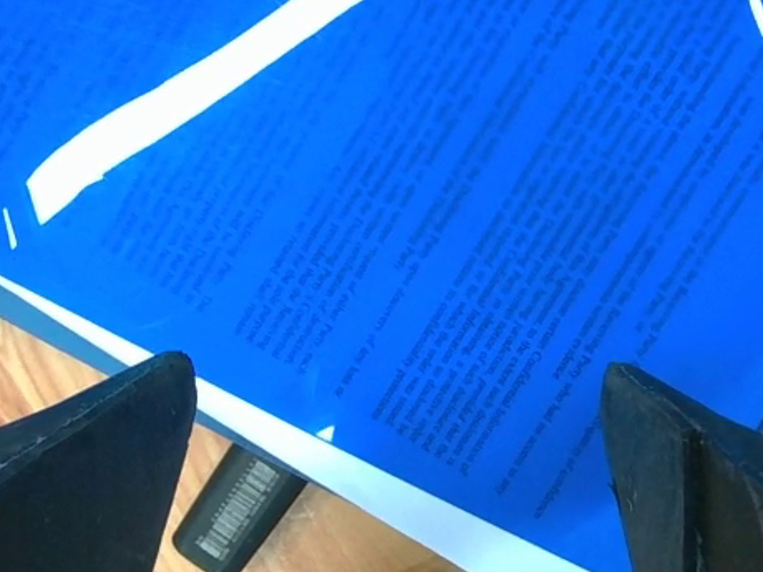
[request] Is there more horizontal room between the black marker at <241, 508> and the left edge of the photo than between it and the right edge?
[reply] no
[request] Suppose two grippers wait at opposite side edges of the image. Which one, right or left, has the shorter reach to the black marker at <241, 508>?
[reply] left
